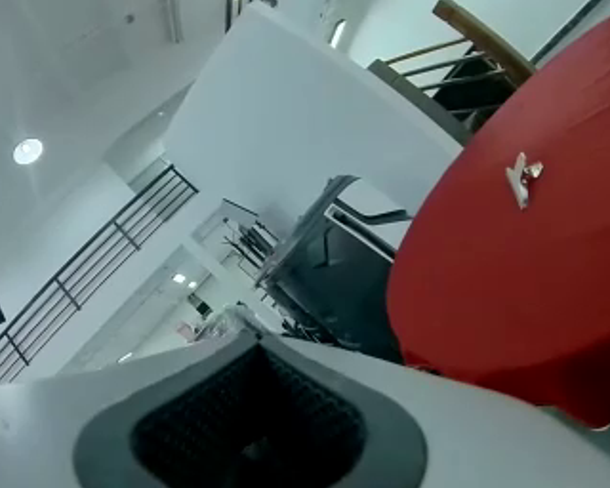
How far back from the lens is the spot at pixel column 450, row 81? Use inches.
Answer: 91.8
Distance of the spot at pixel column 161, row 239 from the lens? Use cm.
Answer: 479.5
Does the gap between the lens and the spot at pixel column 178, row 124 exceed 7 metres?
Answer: No
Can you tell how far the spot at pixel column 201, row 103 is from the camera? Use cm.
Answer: 240.9
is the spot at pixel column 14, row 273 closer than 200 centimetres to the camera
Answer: No
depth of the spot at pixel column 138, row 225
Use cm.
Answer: 485.9
